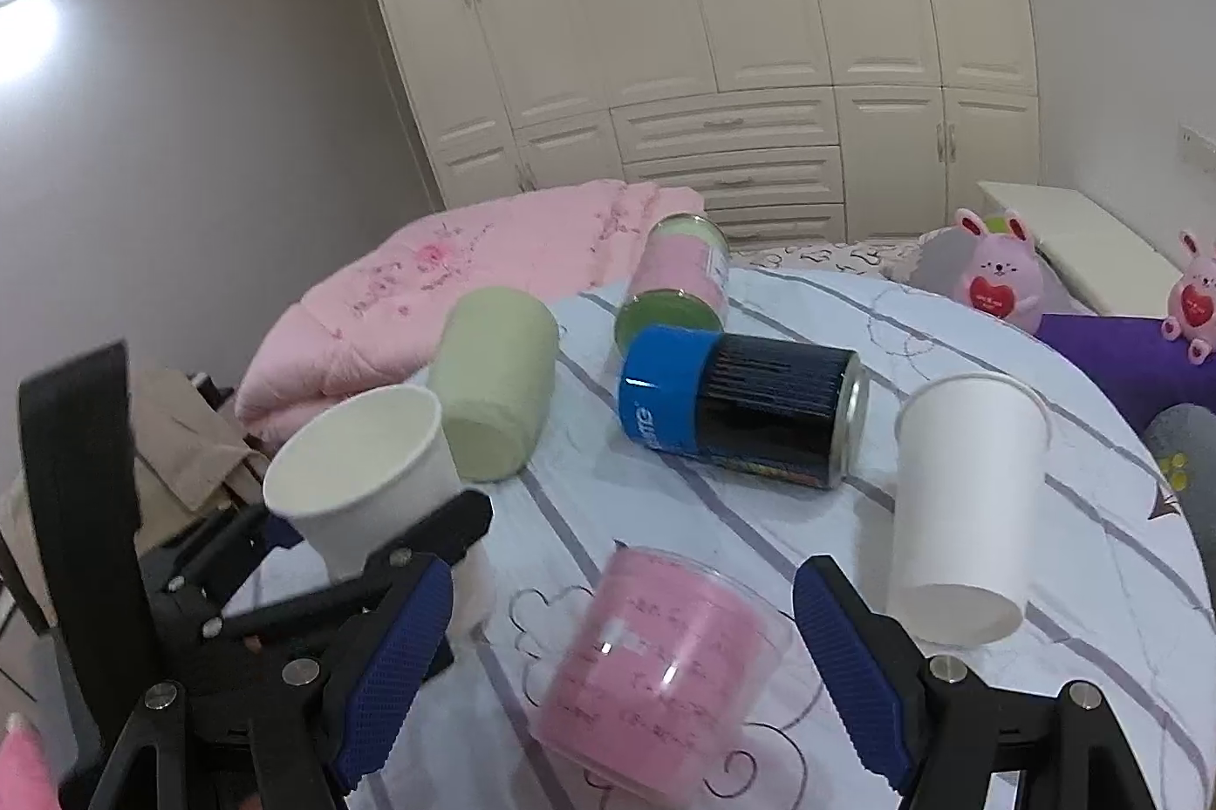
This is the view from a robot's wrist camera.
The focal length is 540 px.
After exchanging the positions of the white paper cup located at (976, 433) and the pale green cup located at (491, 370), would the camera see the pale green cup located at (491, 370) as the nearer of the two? yes
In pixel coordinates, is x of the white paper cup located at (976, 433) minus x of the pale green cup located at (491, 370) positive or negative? positive
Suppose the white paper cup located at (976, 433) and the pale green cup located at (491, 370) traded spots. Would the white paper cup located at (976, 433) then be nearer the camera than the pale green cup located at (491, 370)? no
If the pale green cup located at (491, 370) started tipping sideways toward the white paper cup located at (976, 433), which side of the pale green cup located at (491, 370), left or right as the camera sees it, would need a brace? right
